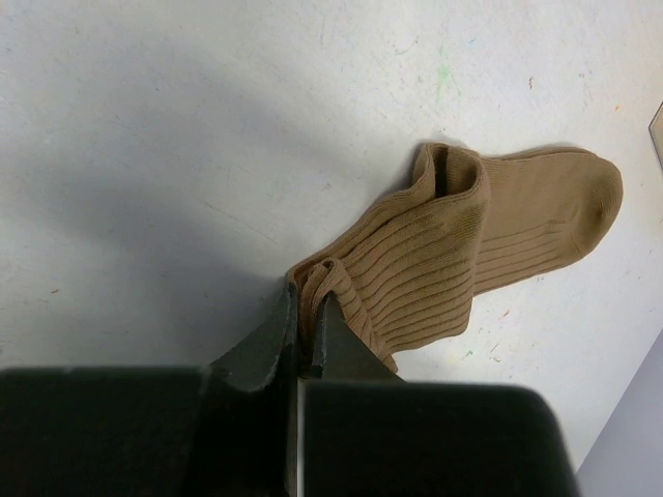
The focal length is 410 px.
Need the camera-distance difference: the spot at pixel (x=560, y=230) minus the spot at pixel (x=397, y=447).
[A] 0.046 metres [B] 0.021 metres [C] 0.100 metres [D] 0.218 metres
[D]
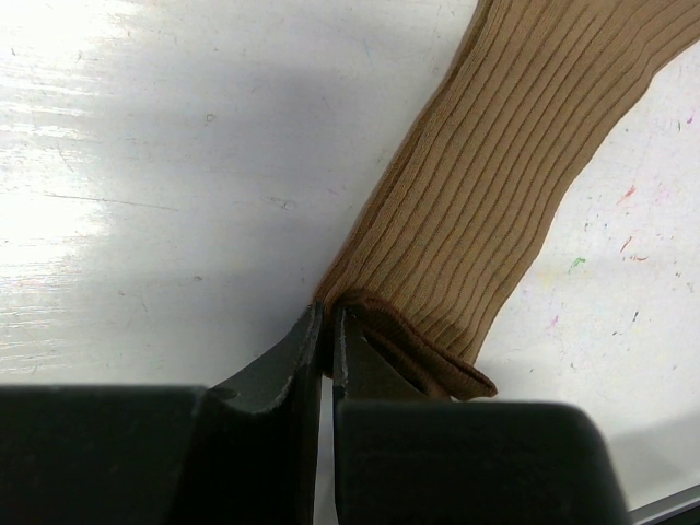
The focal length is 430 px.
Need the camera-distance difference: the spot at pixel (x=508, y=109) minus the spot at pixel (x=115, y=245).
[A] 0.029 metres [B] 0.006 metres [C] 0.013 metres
[A]
